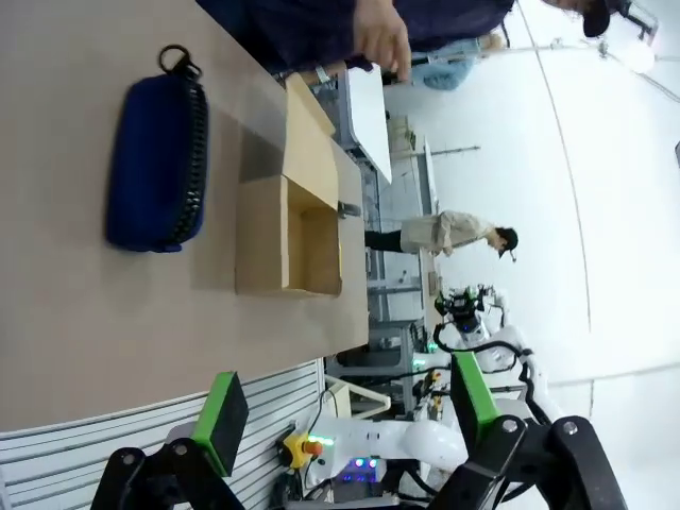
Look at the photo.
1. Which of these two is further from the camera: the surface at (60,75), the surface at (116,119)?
surface at (116,119)
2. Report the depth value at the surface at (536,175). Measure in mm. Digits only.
3986
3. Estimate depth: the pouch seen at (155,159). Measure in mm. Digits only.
377
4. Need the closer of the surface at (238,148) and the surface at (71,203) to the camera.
surface at (71,203)
